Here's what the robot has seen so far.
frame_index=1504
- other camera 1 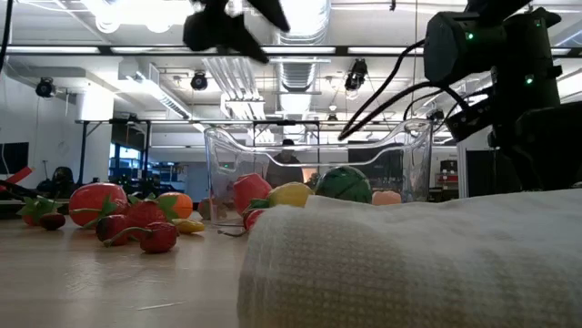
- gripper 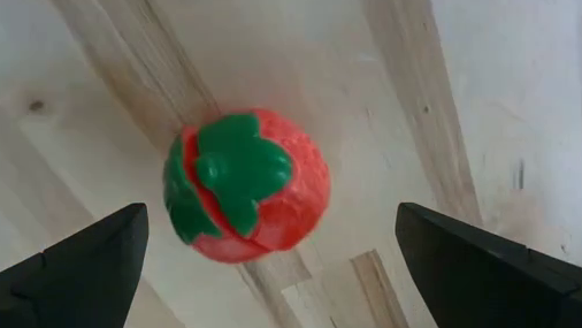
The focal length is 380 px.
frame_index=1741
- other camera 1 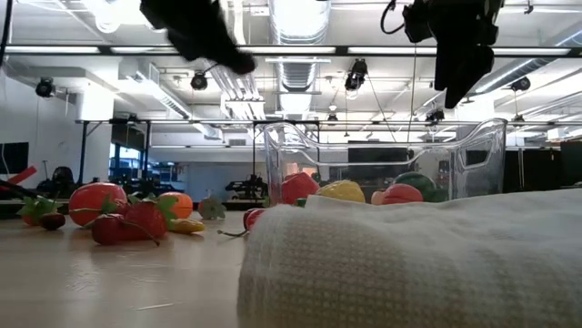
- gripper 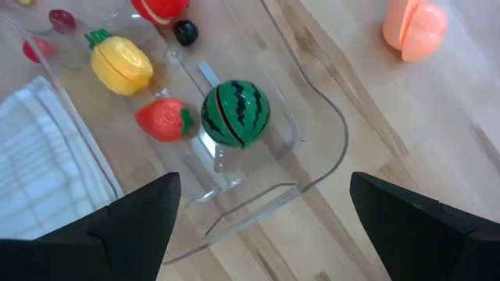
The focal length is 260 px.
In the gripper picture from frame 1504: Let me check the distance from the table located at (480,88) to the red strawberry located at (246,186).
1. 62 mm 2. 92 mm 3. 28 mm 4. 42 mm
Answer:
2
